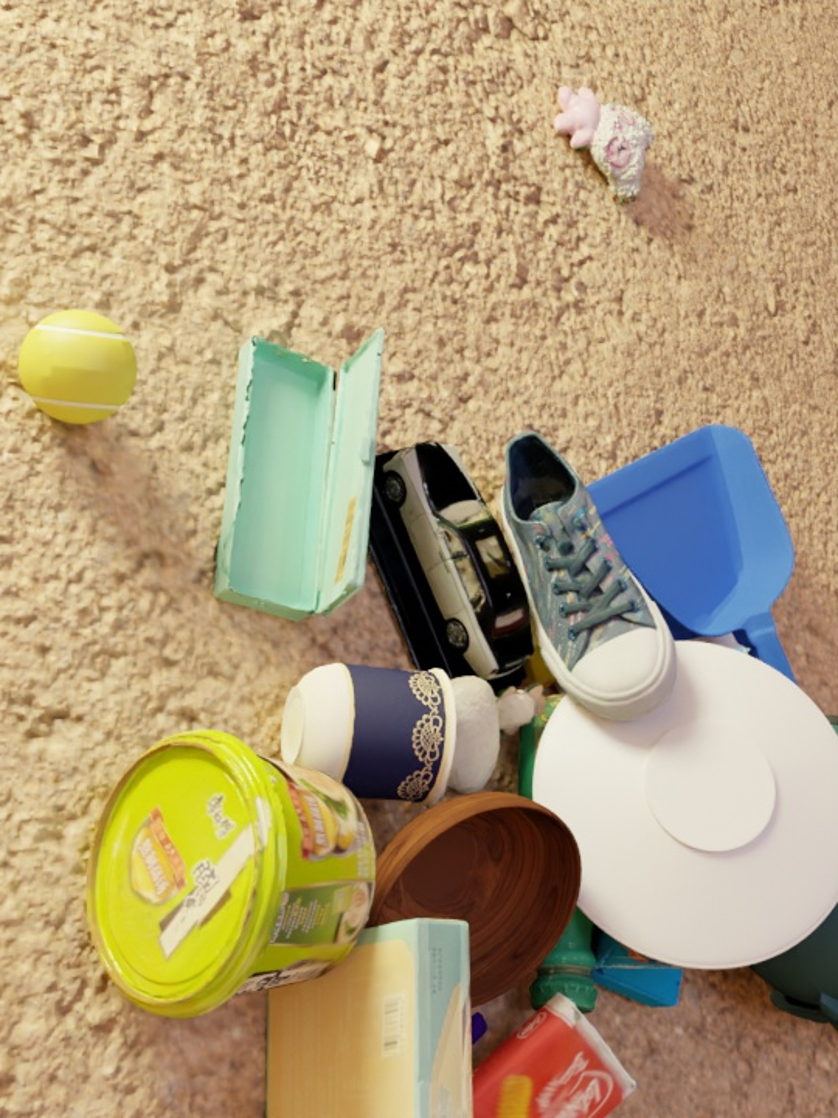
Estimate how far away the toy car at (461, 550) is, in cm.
98.7
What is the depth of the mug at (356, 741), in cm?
88.6
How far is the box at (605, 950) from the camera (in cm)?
102.9
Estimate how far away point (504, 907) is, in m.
0.859
